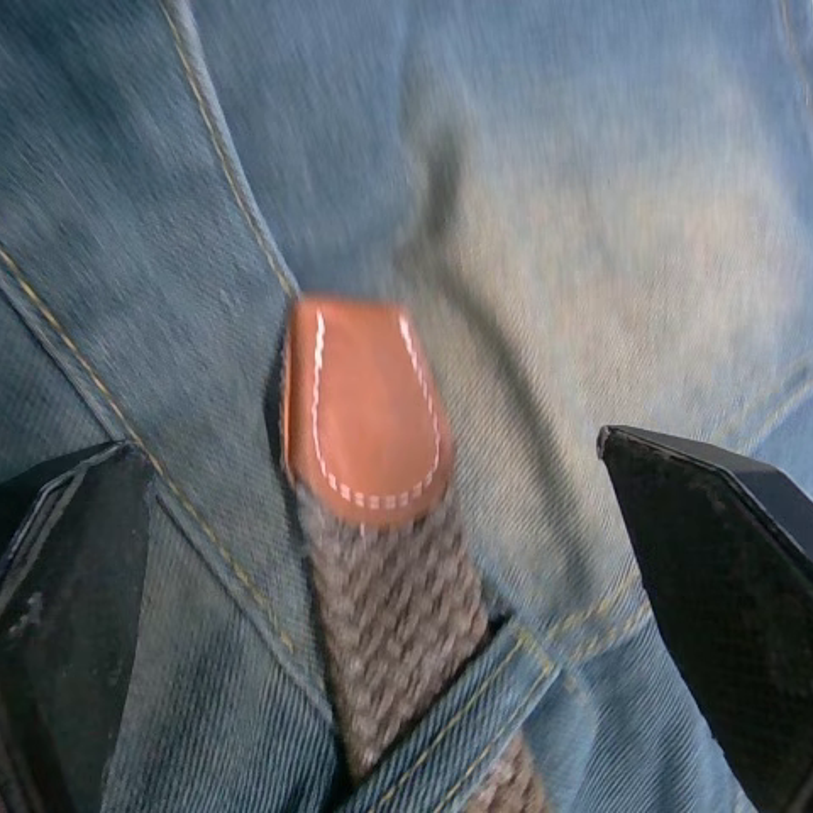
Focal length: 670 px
The overall length of the braided belt works out to 7.1 cm.
The camera sees the braided belt at a depth of 10.9 cm.
